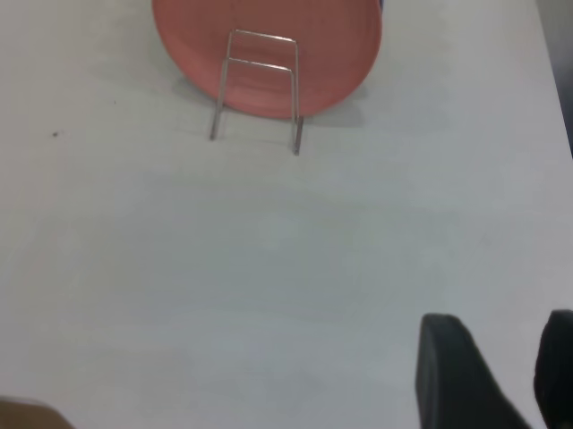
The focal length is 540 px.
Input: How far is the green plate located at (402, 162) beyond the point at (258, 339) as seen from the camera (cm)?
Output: I don't see the green plate anywhere in the frame.
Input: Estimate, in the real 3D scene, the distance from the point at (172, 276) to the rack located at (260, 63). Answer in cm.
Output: A string stretched from the point at (172, 276) to the rack located at (260, 63) would measure 22.2 centimeters.
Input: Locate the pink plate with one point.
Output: (269, 45)
